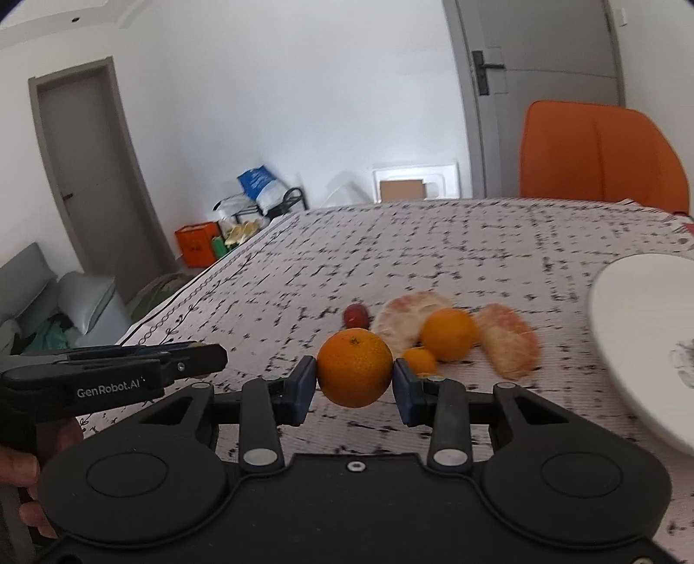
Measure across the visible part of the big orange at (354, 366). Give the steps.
True size ~ 3.4 cm
Endpoints: (354, 328), (354, 407)
Size in pixels = 407 - 328 = 79 px
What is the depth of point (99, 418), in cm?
21.1
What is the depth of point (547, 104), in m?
0.555
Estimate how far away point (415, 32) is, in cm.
122.5
